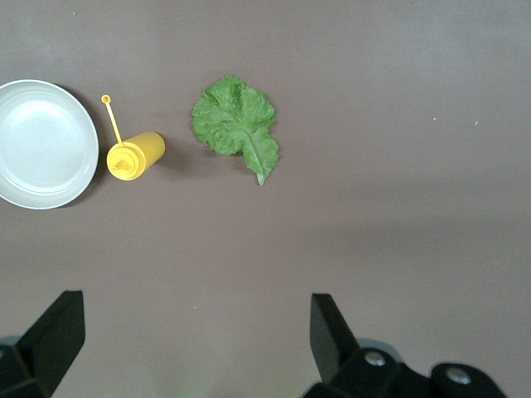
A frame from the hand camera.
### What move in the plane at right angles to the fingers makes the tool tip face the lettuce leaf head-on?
Translate 2.6 cm right and 8.0 cm up.

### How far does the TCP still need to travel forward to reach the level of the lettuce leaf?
About 42.5 cm, forward only.

